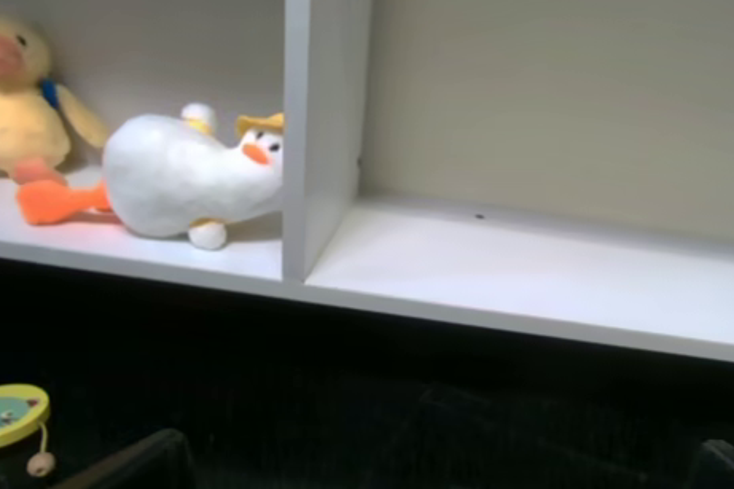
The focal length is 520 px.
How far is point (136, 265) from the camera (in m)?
0.304
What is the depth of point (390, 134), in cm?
46.6
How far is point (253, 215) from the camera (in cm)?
33.5
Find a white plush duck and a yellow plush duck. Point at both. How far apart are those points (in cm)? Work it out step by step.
White plush duck: pixel (182, 174), depth ≈ 31.1 cm
Yellow plush duck: pixel (3, 96), depth ≈ 36.6 cm
Gap across the image ≈ 16.8 cm
Depth gap = 36.6 − 31.1 = 5.5 cm
Distance = √(gap across the image² + depth gap²) = √(16.8² + 5.5²) = 17.7 cm
